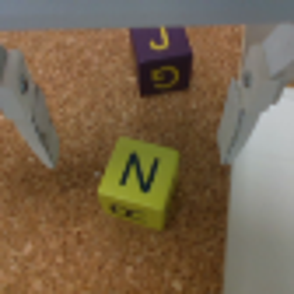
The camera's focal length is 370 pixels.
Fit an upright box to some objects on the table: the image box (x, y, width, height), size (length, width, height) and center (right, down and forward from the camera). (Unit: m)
1. yellow letter cube: [98, 136, 80, 95]; [0.035, 0.035, 0.034]; [-0.003, 0.022, 0.202] m
2. purple letter cube: [130, 28, 62, 66]; [0.036, 0.031, 0.035]; [0.010, -0.057, 0.247] m

